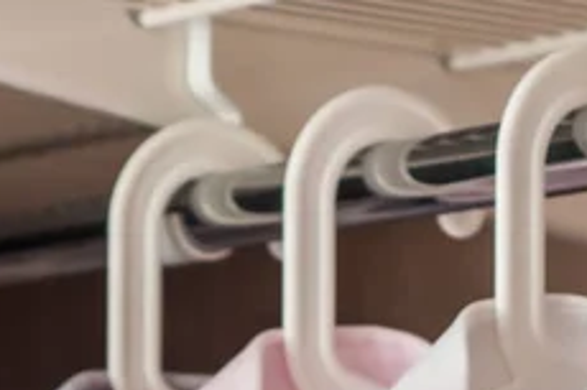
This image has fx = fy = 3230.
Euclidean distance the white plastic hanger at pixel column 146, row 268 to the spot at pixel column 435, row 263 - 7 inches
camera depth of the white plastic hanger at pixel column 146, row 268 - 38 inches
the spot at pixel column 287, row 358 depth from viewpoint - 36 inches
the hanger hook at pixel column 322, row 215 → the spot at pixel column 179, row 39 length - 4 inches
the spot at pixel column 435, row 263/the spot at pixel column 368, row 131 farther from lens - the spot at pixel column 435, row 263
